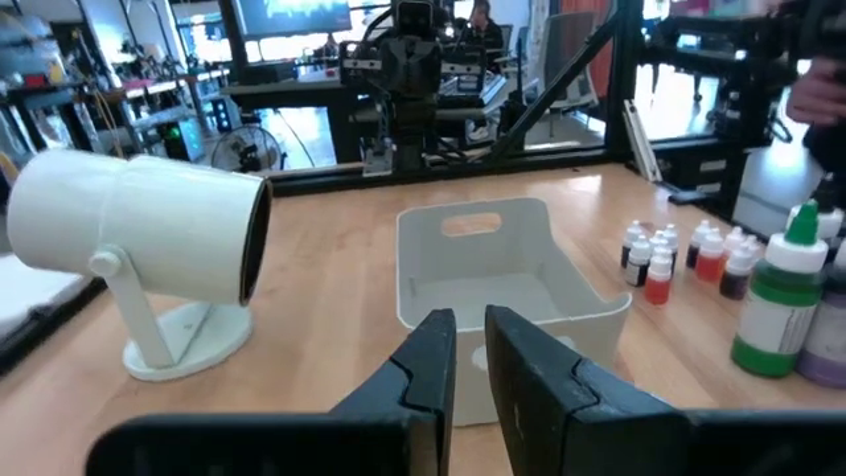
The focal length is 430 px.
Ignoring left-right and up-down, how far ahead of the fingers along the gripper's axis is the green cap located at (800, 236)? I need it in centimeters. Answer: Only counting the approach direction, the green cap located at (800, 236) is forward of the fingertip plane by 14.0cm.
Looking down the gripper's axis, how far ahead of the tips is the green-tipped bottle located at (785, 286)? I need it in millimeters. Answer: In the gripper's forward direction, the gap from the tips to the green-tipped bottle located at (785, 286) measures 136mm.
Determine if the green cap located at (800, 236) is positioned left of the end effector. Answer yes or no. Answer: no
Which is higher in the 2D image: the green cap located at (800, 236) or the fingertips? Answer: The green cap located at (800, 236) is higher in the 2D image.
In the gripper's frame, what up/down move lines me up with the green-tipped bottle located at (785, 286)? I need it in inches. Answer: The gripper's vertical error to the green-tipped bottle located at (785, 286), expressed in its own frame, is 2.2in down.
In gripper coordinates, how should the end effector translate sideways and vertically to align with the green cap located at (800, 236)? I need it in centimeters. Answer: Aligning the claw with the green cap located at (800, 236) in the tool frame takes 20.9cm right and 2.6cm down.
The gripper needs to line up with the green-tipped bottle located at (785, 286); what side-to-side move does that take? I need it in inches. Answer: Seen from the wrist camera, the green-tipped bottle located at (785, 286) is offset from the fingertips by 8.1in right.
